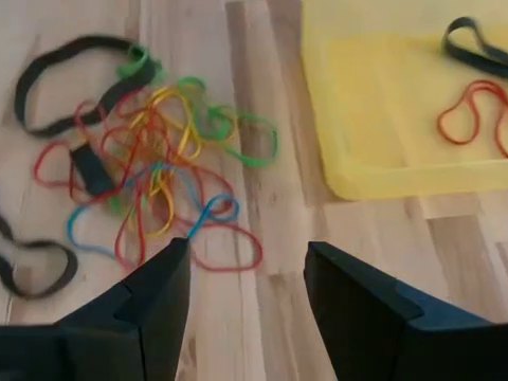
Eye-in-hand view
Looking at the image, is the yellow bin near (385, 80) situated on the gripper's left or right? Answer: right
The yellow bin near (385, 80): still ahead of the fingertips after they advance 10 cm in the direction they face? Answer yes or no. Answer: yes
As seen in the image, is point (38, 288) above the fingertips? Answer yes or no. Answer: no
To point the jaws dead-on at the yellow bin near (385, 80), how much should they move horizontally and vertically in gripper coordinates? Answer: right by 13.7 cm; up by 4.2 cm
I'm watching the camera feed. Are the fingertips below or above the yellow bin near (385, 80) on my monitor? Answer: below
